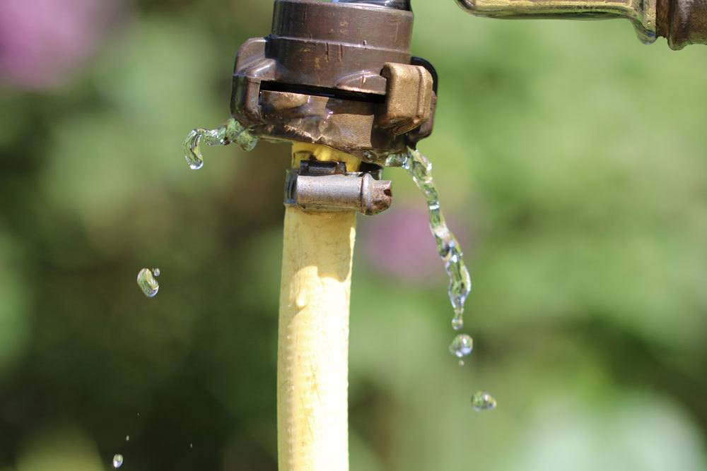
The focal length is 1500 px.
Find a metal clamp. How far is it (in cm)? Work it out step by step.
Location: (336, 188)
Edges: (285, 183), (391, 197)
Span in the image = √((391 - 285)² + (197 - 183)²) = 107 px
True span ≈ 2.8 cm
Distance = focal length · true span / span in the image = 1500 · 2.8 / 107 = 39.3 cm
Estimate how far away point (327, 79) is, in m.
0.388
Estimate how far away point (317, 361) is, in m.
0.397
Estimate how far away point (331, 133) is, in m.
0.391
